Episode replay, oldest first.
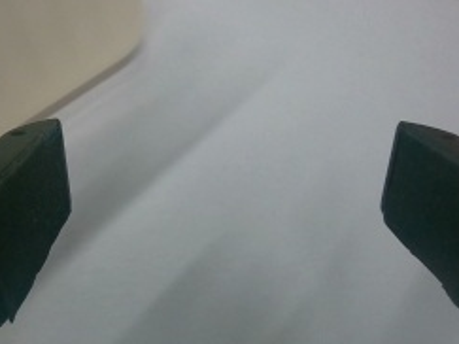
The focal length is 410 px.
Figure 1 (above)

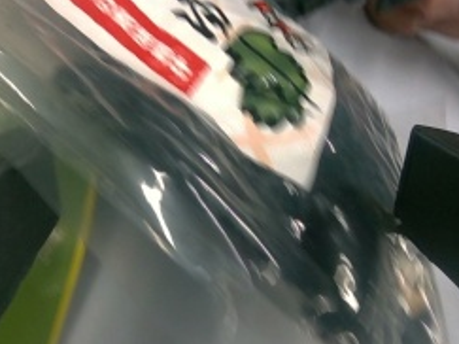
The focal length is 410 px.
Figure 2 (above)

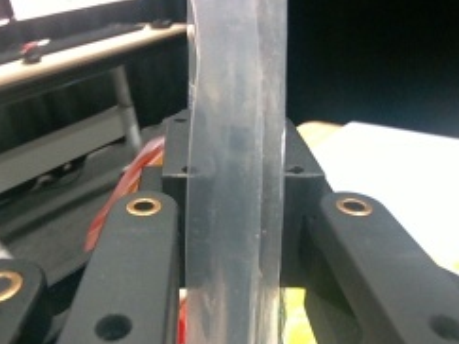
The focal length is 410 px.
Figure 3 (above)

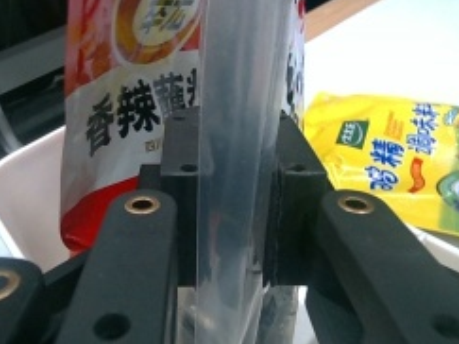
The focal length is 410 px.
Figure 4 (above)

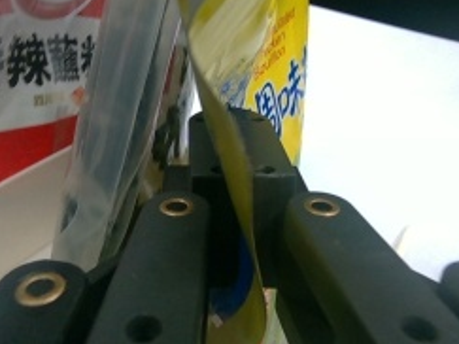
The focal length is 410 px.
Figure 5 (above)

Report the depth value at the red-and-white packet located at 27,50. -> 19.2 cm
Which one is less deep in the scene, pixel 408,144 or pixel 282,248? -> Pixel 282,248
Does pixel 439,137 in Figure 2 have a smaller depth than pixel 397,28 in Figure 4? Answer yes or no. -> Yes
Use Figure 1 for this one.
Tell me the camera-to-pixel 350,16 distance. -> 20.8 cm
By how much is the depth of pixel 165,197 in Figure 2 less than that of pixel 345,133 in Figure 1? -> 8.3 cm
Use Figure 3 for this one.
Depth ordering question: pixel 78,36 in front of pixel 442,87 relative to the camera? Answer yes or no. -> No
